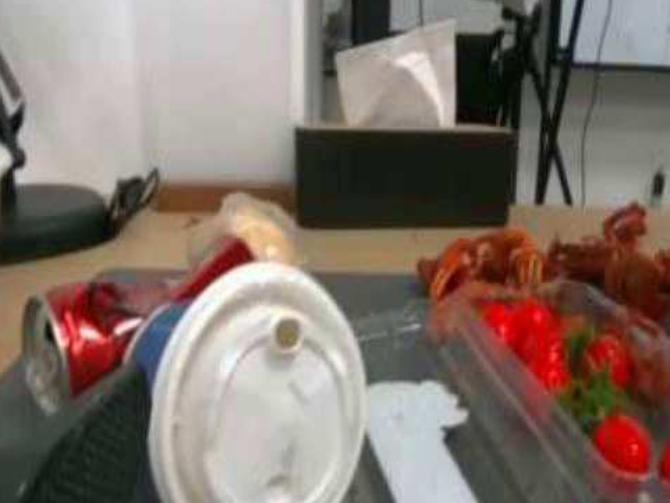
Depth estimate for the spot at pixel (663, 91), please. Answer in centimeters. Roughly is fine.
About 272 centimeters.
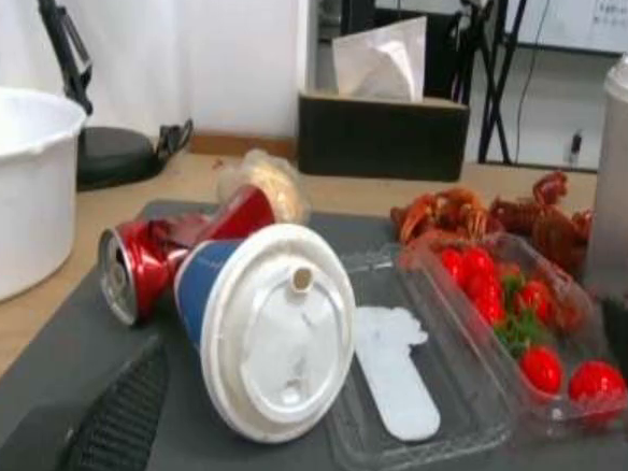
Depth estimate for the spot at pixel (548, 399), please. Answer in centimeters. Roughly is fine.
About 28 centimeters.
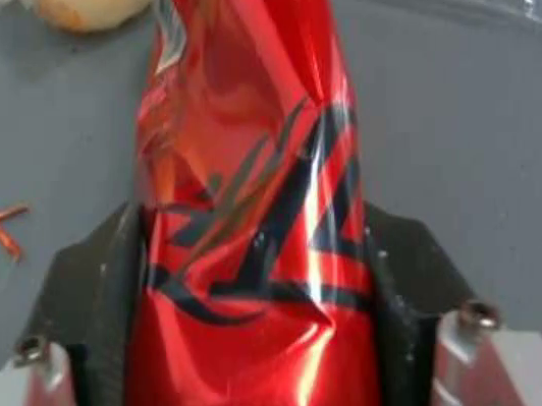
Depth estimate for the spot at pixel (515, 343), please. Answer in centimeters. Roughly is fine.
About 8 centimeters.
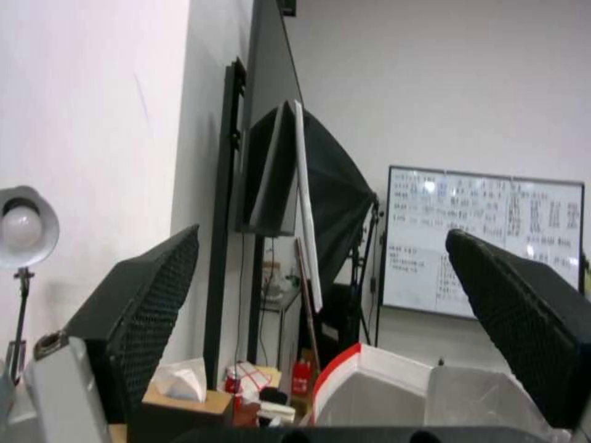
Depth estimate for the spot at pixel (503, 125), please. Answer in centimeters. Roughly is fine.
About 254 centimeters.
